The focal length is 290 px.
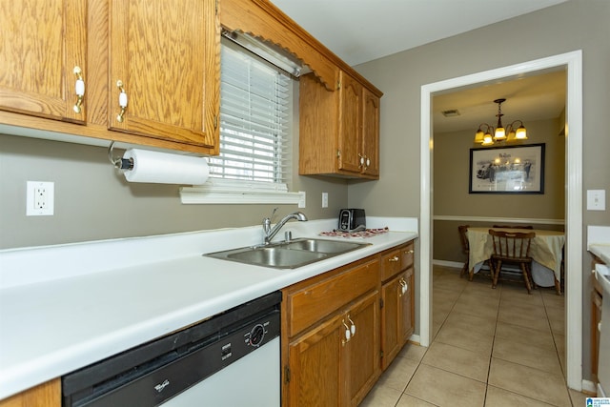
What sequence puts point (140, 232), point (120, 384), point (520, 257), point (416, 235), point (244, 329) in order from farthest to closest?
point (520, 257), point (416, 235), point (140, 232), point (244, 329), point (120, 384)

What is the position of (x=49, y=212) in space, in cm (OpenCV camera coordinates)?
(-86, 3, 100)

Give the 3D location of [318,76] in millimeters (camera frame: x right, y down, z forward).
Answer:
(84, -774, 1799)

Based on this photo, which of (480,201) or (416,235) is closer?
(416,235)

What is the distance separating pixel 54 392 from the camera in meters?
0.53

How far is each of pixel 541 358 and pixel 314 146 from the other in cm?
222

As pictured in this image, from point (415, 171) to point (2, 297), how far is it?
2.39m

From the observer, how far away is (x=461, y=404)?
1.65 meters

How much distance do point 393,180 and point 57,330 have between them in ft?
7.63

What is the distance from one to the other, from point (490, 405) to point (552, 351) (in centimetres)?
100

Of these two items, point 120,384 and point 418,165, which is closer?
point 120,384

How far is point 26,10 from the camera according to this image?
0.72 meters

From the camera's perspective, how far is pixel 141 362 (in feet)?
2.10

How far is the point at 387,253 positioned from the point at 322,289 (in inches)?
30.0

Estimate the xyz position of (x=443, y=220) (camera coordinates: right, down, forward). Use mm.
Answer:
(2426, 300, 5156)

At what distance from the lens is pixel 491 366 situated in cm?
202

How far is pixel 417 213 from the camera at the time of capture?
2.38 metres

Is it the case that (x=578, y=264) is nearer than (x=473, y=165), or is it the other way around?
(x=578, y=264)

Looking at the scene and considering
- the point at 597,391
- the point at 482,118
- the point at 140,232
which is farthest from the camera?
the point at 482,118

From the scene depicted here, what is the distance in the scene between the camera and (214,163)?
5.31 ft

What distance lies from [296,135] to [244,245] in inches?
35.9

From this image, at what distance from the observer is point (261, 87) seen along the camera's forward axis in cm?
191

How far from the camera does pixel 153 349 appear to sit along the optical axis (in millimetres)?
656
